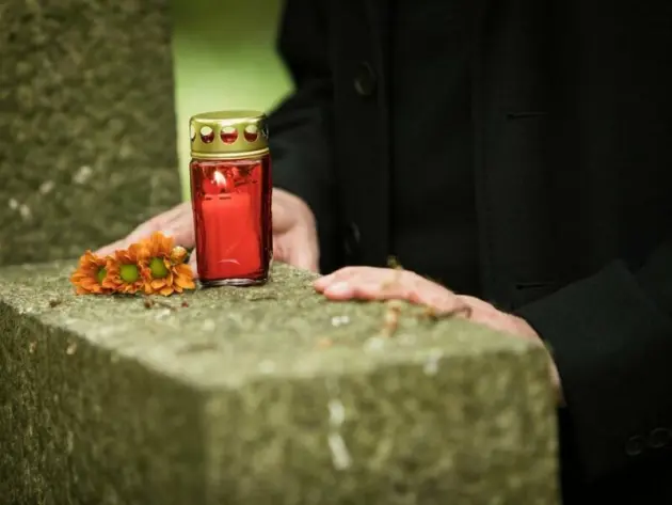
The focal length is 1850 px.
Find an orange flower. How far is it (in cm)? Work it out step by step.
Pixel: (165, 267)
Edge pixels: (153, 235), (175, 292)
Span in the image = sqrt((175 - 153)^2 + (292 - 235)^2) = 61 px
True span ≈ 4.5 cm
Distance = focal length * true span / span in the image = 1850 * 4.5 / 61 = 136.5 cm
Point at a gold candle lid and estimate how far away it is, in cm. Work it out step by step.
Pixel: (228, 135)
Edge pixels: (189, 137), (268, 133)
Span in the image = sqrt((268 - 189)^2 + (137 - 133)^2) = 79 px
True span ≈ 5.7 cm
Distance = focal length * true span / span in the image = 1850 * 5.7 / 79 = 133.5 cm
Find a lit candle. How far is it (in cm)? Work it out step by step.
Pixel: (232, 196)
Edge pixels: (225, 111), (236, 284)
Span in the image = sqrt((236 - 225)^2 + (284 - 111)^2) = 173 px
True span ≈ 12.8 cm
Distance = focal length * true span / span in the image = 1850 * 12.8 / 173 = 136.9 cm
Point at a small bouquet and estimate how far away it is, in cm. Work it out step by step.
Pixel: (136, 269)
Edge pixels: (70, 277), (188, 265)
Span in the image = sqrt((188 - 70)^2 + (277 - 265)^2) = 119 px
True span ≈ 8.7 cm
Distance = focal length * true span / span in the image = 1850 * 8.7 / 119 = 135.3 cm
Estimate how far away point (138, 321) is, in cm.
127.5
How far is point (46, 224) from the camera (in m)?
1.759
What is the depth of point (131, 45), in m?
1.760
